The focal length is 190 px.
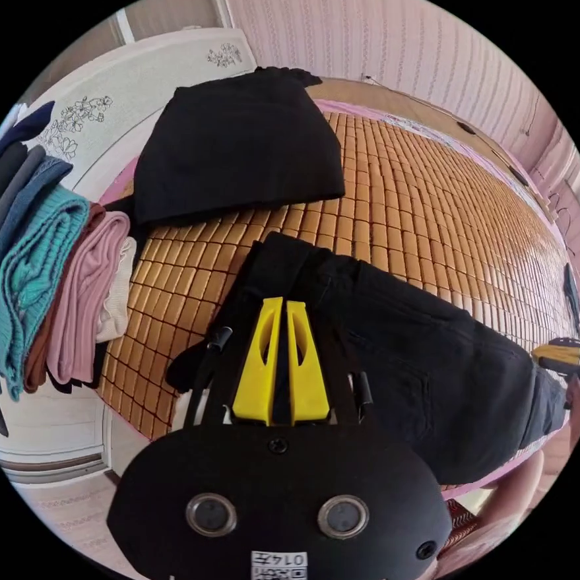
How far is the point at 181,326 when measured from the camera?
197mm

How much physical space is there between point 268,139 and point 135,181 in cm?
16.2

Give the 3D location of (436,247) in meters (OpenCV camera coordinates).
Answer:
(0.217, -0.066, 0.222)

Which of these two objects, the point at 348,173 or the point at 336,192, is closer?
the point at 336,192

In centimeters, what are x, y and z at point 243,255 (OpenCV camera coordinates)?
(-5.7, -4.4, 22.4)

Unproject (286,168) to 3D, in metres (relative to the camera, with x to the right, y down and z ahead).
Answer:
(-0.003, -0.129, 0.174)

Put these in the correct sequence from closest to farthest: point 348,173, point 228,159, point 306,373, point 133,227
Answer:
point 306,373
point 228,159
point 133,227
point 348,173

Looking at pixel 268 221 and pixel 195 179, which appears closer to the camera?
pixel 195 179

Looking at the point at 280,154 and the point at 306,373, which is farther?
the point at 280,154

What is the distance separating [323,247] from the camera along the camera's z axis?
22.3 cm

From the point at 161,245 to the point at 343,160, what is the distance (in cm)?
35.1

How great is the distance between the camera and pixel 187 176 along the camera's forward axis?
16.5cm

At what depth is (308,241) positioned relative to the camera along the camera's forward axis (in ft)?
0.75

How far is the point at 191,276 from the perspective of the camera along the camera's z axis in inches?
8.68

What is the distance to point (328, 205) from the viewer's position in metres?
0.25

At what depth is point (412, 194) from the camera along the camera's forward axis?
0.26 m

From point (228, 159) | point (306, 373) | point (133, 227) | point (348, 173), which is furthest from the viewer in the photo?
point (348, 173)

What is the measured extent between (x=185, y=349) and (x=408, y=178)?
18.04 inches

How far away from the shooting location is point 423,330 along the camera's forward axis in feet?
0.59

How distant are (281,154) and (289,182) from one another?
1.33 inches

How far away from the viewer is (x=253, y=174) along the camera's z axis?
0.17m

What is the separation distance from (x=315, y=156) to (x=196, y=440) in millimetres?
234

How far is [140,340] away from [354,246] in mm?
309
